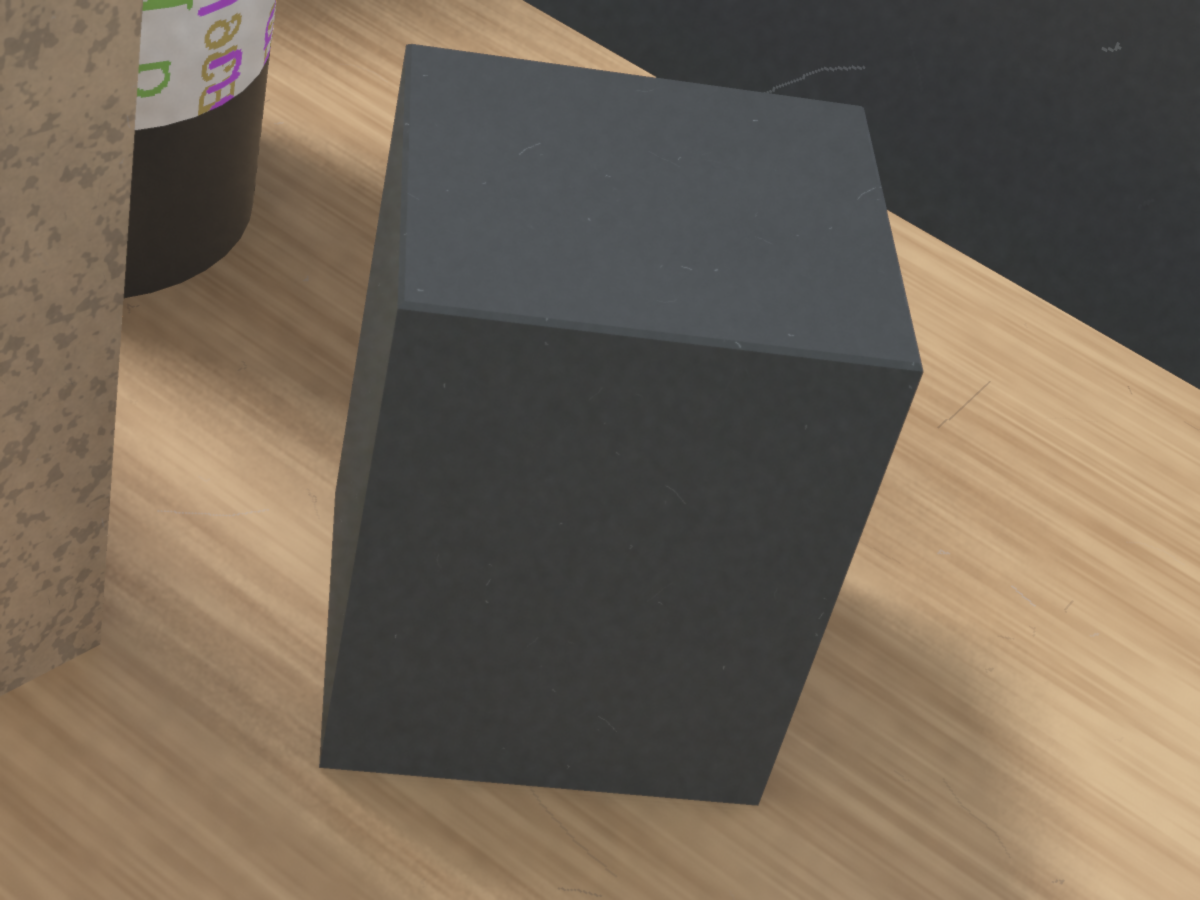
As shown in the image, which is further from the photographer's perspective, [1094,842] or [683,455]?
[1094,842]

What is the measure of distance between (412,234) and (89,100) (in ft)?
0.153

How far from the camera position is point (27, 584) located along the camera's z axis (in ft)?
1.152

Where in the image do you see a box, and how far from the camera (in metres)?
[607, 427], 0.317 metres

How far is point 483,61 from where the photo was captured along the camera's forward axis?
1.136 feet

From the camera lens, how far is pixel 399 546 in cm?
33.1

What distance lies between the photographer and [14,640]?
357 mm

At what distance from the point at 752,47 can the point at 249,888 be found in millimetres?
316

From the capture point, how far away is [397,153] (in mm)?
338

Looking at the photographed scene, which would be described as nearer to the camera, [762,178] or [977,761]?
[762,178]

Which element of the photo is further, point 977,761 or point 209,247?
point 209,247

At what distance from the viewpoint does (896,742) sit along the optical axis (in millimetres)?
394

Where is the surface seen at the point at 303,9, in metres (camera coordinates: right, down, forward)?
(-0.069, -0.102, 0.526)

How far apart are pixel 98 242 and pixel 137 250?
120 millimetres

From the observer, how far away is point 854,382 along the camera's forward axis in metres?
0.313

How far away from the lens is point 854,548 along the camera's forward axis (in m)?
0.336

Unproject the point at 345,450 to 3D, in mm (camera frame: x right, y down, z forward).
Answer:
(-44, 0, 391)

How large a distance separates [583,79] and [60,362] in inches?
3.54
